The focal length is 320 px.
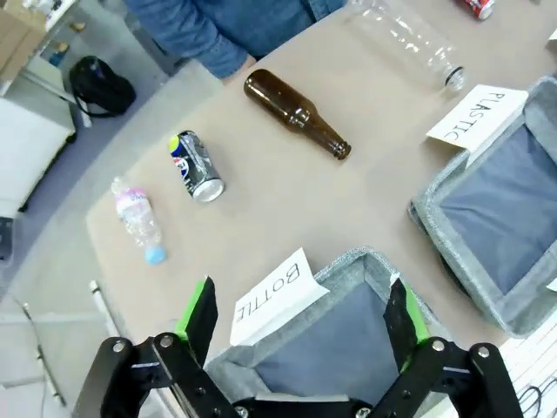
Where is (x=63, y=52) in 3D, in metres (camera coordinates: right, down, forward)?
(-1.885, -1.408, 2.039)

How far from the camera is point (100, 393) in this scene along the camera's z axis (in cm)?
6.8

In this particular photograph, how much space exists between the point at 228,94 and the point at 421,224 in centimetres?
37.8

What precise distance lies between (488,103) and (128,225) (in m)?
0.562

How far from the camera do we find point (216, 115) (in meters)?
0.519

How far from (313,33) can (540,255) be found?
511mm

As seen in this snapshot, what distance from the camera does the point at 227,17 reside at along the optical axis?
1.620 ft

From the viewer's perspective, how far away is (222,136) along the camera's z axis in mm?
508

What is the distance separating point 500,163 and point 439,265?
6.92 inches

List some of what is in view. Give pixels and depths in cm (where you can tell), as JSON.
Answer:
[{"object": "BOTTLE basket", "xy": [374, 266]}, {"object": "silver can", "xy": [198, 166], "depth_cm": 45.9}]

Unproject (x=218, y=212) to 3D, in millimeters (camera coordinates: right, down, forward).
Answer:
(-93, -1, 486)

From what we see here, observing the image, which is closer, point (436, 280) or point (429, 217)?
point (429, 217)

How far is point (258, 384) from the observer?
40.7 centimetres

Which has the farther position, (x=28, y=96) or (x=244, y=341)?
(x=28, y=96)

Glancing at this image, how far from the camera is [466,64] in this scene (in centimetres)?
40.7

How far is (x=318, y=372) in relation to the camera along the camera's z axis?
0.401 m

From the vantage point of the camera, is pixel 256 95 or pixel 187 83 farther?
pixel 187 83

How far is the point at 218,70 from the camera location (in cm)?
58.6
